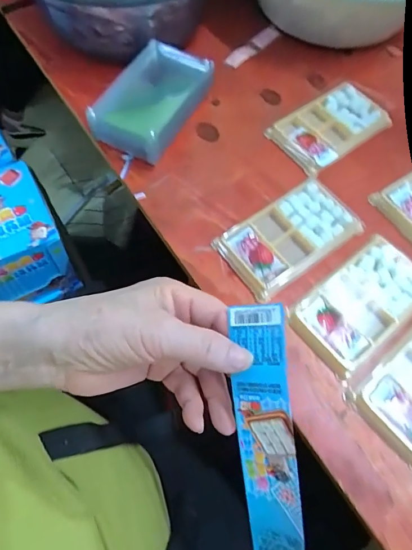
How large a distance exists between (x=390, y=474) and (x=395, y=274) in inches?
6.91

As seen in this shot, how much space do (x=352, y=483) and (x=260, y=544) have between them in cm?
10.5

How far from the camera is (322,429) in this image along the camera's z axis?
0.314 metres

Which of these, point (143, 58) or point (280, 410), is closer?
point (280, 410)

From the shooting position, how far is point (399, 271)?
36.5 centimetres

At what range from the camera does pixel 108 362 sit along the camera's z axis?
0.220 metres

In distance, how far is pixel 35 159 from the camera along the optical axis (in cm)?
128.0

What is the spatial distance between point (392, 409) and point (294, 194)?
22.2 cm

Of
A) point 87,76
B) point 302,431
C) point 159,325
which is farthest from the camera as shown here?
point 87,76

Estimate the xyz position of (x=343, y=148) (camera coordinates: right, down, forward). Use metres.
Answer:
(0.156, -0.144, 0.429)

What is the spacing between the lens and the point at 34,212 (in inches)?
21.60

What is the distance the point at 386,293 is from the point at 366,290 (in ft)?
0.062

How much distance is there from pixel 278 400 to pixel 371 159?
35.0 centimetres

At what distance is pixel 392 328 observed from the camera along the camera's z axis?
1.119 ft

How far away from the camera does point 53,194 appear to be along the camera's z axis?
3.509 ft

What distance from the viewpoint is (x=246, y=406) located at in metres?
0.232

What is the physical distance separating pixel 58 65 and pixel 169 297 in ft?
1.337

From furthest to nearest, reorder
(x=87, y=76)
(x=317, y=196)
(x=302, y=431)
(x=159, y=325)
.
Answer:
1. (x=87, y=76)
2. (x=317, y=196)
3. (x=302, y=431)
4. (x=159, y=325)

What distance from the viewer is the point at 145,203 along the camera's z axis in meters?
0.395

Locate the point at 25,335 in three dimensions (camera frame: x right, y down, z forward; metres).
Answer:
(-0.108, 0.036, 0.224)

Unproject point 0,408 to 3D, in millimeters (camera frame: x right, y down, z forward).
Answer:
(-153, 99, 280)

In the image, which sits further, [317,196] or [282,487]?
[317,196]

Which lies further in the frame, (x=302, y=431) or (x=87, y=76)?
(x=87, y=76)
